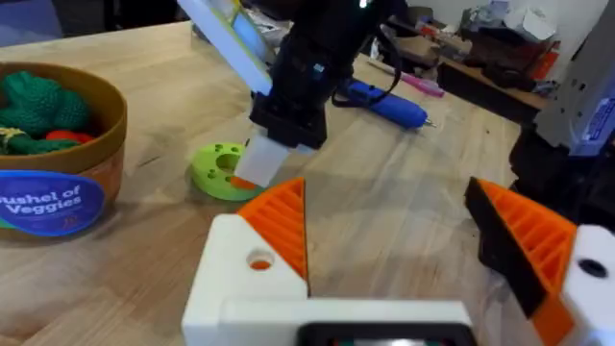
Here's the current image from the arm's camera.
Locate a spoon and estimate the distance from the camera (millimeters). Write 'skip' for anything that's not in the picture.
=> skip
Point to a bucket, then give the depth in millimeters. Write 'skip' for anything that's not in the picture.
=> <58, 163>, 239 mm
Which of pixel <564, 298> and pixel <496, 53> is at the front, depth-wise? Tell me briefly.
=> Pixel <564, 298> is closer to the camera.
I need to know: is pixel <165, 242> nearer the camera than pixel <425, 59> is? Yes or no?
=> Yes.
